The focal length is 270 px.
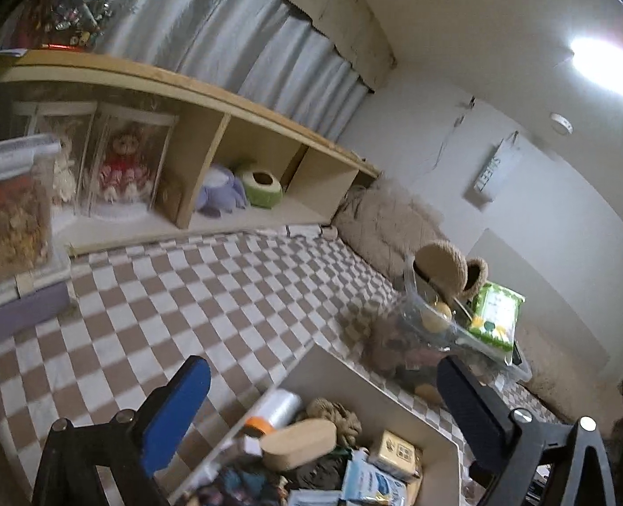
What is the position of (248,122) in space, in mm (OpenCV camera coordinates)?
(-200, -416, 775)

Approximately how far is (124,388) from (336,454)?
10.37 inches

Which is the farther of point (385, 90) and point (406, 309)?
point (385, 90)

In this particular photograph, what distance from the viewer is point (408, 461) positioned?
0.835ft

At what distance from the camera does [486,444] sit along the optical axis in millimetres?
56

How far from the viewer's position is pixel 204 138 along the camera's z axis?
44.7 cm

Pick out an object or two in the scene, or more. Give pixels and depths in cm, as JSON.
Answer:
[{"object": "tan oval case", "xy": [299, 444], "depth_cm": 22.4}, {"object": "box", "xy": [446, 477], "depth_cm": 22.9}]

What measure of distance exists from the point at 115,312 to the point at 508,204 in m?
1.445

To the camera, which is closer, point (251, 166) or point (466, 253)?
point (251, 166)

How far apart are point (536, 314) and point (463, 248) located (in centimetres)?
53.4

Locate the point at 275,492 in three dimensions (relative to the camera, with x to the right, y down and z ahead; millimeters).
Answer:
(-35, 214, 173)

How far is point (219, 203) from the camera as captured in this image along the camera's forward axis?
613 mm

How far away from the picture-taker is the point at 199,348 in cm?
34.0

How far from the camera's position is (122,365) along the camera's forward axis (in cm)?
24.4

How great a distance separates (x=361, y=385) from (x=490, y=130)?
1331 mm

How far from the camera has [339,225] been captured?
107.4 centimetres

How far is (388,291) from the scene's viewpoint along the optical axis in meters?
0.893

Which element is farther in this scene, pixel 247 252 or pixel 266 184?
pixel 266 184
